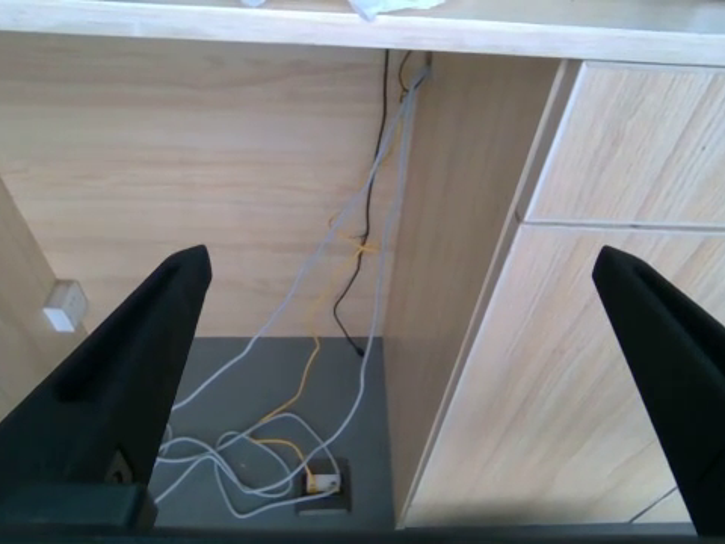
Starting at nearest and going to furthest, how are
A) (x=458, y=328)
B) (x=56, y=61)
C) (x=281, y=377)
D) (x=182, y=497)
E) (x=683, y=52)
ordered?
1. (x=683, y=52)
2. (x=458, y=328)
3. (x=56, y=61)
4. (x=182, y=497)
5. (x=281, y=377)

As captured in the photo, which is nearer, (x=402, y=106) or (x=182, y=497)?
(x=402, y=106)

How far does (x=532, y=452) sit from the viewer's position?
0.67m

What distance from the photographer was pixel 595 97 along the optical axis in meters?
0.30

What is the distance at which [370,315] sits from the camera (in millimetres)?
1208

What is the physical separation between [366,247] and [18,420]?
977 mm

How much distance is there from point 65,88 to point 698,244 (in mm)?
892

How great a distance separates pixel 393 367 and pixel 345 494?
27.8 cm

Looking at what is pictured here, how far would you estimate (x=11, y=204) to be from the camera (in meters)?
0.96

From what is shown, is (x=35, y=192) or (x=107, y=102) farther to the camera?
(x=35, y=192)

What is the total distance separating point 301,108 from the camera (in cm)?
84.7

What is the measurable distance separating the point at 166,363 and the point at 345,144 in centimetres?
82.6

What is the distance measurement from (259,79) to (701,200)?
660 mm

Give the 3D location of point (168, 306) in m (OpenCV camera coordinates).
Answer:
(-0.040, 0.007, 0.106)

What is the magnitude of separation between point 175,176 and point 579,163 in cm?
78.2

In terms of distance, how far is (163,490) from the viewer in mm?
1048

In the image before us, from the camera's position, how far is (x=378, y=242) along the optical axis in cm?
104.5

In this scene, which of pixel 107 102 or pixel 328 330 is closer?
pixel 107 102

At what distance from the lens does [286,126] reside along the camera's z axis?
87.0cm

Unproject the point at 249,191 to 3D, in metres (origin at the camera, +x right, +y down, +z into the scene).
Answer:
(-0.209, -0.150, 0.965)

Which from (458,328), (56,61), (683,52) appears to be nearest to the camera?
(683,52)

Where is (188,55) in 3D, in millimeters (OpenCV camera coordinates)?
(-265, -330, 789)

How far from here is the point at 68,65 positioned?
31.41 inches
